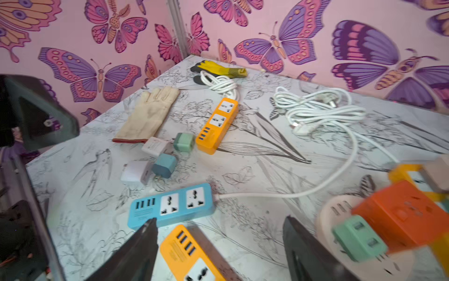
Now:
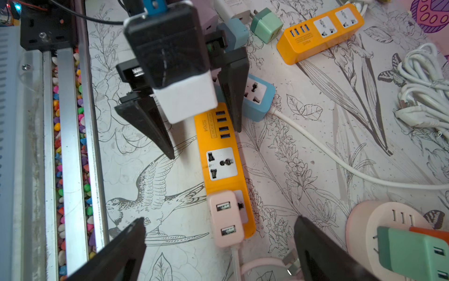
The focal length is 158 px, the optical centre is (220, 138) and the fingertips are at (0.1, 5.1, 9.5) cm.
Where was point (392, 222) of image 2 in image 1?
[337, 216]
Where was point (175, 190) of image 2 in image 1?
out of view
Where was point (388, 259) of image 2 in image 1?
[351, 254]
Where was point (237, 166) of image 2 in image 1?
[212, 270]
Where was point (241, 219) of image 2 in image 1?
out of view
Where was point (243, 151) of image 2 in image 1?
[215, 247]
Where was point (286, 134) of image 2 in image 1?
[237, 206]
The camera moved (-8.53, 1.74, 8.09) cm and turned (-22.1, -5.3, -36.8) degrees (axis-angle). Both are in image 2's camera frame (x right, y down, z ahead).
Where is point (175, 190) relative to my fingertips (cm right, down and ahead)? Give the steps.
Same point in image 1: out of view, so can't triangulate
Depth ~ 20.8 cm
Right of the camera ~ -5.9 cm
Down from the camera ~ 6.4 cm
From the fingertips = (right, down, depth) - fingertips = (-5.9, 6.4, 20.8) - (0.1, 5.1, 9.5) = (-6.0, 1.3, 11.3) cm
Would the fingertips close on that exact spot? no
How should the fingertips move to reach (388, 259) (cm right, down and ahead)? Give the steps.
Same point in image 1: (351, 254)
Lens distortion: small
Corrected for the turn = (351, 254) rotated by (22.1, 5.3, 36.8) degrees = (278, 230)
Disparity in x = 278 - 388 = -110 px
Pixels from centre = 278 - 220 = 58 px
Depth = (focal length * move right - pixels from centre * move ahead) / disparity = (158 * (-8.53) - 58 * 8.09) / (-110) = (-1347.74 - 469.22) / (-110) = -1816.96 / (-110) = 16.5 cm
Right of the camera ~ 17.6 cm
Down from the camera ~ 11.9 cm
From the fingertips = (right, down, depth) - fingertips = (17.6, 11.9, 16.5) - (0.1, 5.1, 9.5) = (17.5, 6.8, 7.0) cm
Would the fingertips close on that exact spot? no
